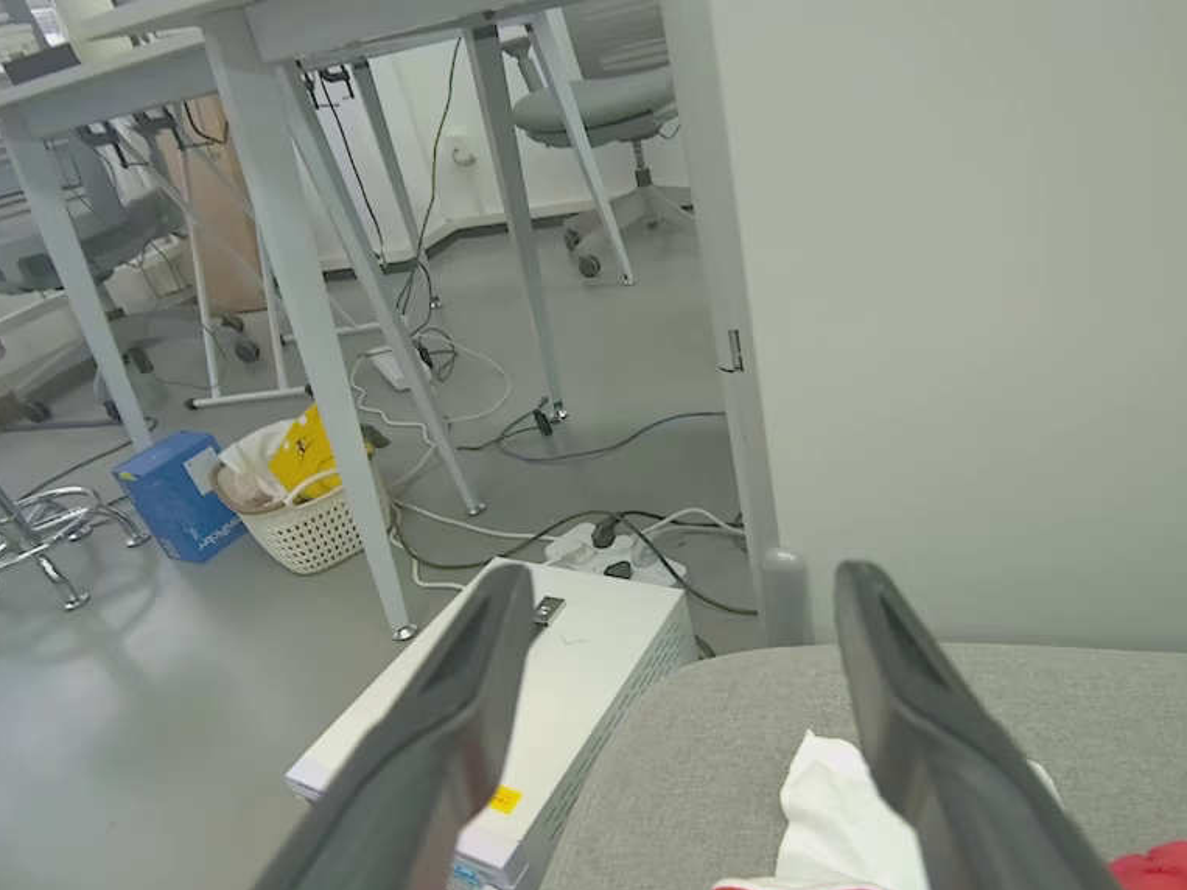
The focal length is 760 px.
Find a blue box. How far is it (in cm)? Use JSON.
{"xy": [193, 523], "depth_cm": 137.0}
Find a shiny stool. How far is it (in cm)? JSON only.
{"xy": [55, 515], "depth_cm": 151.1}
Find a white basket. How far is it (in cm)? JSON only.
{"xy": [311, 539], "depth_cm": 125.4}
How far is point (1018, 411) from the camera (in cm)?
53.7
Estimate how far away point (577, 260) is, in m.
2.53
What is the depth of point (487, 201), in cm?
299.6
